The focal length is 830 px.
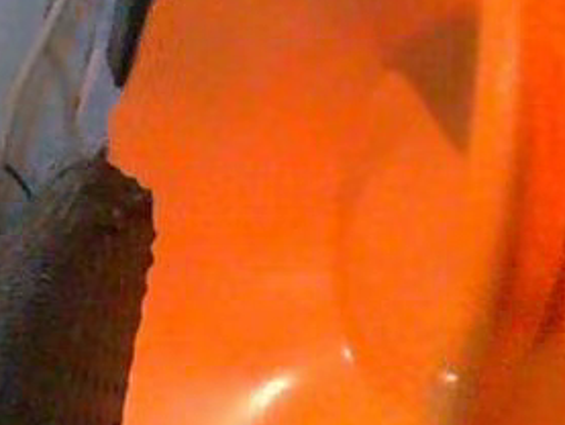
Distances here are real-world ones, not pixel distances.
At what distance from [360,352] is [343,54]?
0.241ft

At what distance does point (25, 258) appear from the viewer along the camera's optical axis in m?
0.077

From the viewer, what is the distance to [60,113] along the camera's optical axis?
58.1 centimetres

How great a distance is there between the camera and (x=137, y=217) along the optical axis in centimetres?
9.7

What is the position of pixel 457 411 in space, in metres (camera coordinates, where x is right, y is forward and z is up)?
(0.017, 0.078, -0.019)

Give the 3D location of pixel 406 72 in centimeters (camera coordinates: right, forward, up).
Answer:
(2.9, 19.0, 3.3)

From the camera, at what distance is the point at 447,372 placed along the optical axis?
0.079 meters

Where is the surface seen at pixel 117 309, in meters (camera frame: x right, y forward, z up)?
(-0.018, 0.090, -0.010)

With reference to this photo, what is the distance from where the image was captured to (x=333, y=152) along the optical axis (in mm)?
215

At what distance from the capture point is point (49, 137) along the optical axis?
59.0 centimetres

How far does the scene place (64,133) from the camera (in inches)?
23.26

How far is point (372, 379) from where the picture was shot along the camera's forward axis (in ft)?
0.645

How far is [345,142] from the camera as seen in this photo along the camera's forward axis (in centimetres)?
21.2
